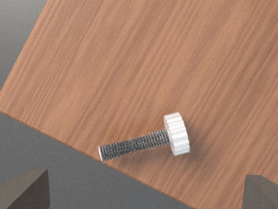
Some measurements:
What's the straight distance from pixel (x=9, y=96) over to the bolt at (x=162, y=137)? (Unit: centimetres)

~10.9 cm

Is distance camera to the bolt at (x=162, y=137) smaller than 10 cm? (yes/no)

No

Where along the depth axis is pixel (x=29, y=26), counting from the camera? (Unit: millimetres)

~967 mm

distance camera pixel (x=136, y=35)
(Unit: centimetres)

~20.8 cm

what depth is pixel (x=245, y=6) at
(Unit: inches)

~8.3 in

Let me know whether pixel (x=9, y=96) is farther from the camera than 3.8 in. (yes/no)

Yes

